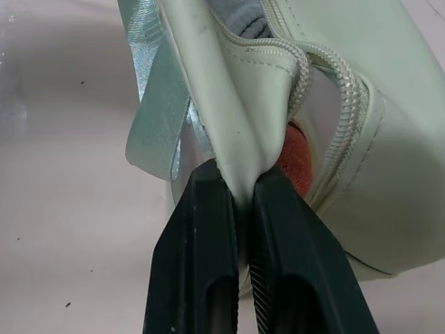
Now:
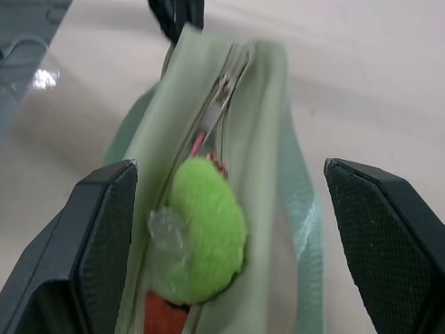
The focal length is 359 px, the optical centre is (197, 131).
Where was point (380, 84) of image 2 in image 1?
out of view
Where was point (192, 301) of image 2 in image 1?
moved
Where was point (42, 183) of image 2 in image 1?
[49, 83]
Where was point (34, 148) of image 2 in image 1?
[24, 57]
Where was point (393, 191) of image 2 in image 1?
on the gripper
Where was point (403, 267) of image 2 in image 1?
on the gripper
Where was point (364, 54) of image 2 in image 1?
out of view
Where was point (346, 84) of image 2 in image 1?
out of view
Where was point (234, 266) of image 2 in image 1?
moved
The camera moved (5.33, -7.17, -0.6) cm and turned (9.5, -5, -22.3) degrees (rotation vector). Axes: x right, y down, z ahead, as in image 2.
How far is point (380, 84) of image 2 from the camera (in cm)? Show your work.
In image 1: out of view, so can't triangulate
Depth by eye ≈ 44.4 cm
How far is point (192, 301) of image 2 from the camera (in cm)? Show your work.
In image 1: it moved, so can't triangulate
Depth by eye ≈ 13.5 cm
